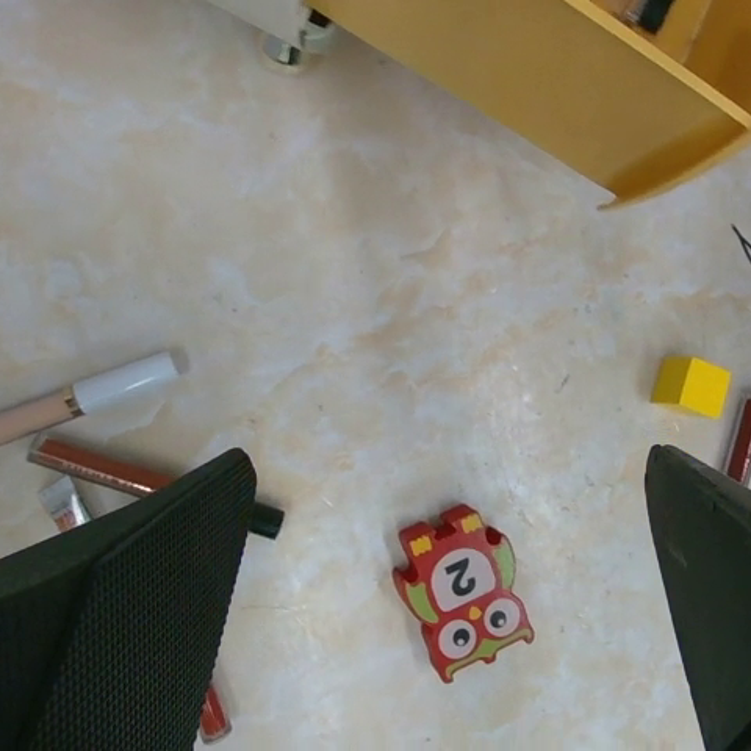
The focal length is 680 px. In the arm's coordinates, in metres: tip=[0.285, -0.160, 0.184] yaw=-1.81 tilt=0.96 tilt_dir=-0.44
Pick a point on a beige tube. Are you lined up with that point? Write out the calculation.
Beige tube: at (49, 410)
Where the gripper would land, going straight down: (345, 441)
Error right in the picture ≈ -0.119 m
Error up in the picture ≈ 0.013 m
Picture right, in the arm's axes = (cos(yaw), sin(yaw)) = (cos(-1.81), sin(-1.81)) = (-0.237, -0.972)
Picture up, in the arm's axes = (-sin(yaw), cos(yaw)) = (0.972, -0.237)
Move = error right × picture right + error up × picture up = -0.119 × (-0.237, -0.972) + 0.013 × (0.972, -0.237) = (0.041, 0.113) m
Target = tip + move = (0.285, -0.160) + (0.041, 0.113) = (0.326, -0.047) m
Length of the move = √(0.041² + 0.113²) = 0.120 m
Lined up (within 0.02 m)? 0.120 ≥ 0.02, so no
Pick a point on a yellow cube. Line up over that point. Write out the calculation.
Yellow cube: at (693, 382)
Where the gripper would land, going straight down: (345, 441)
Error right in the picture ≈ 0.167 m
Error up in the picture ≈ 0.029 m
Picture right, in the arm's axes = (cos(yaw), sin(yaw)) = (cos(-1.81), sin(-1.81)) = (-0.237, -0.972)
Picture up, in the arm's axes = (-sin(yaw), cos(yaw)) = (0.972, -0.237)
Move = error right × picture right + error up × picture up = 0.167 × (-0.237, -0.972) + 0.029 × (0.972, -0.237) = (-0.011, -0.169) m
Target = tip + move = (0.285, -0.160) + (-0.011, -0.169) = (0.274, -0.329) m
Length of the move = √((-0.011)² + (-0.169)²) = 0.169 m
Lined up before moving (within 0.02 m)? 0.169 ≥ 0.02, so no
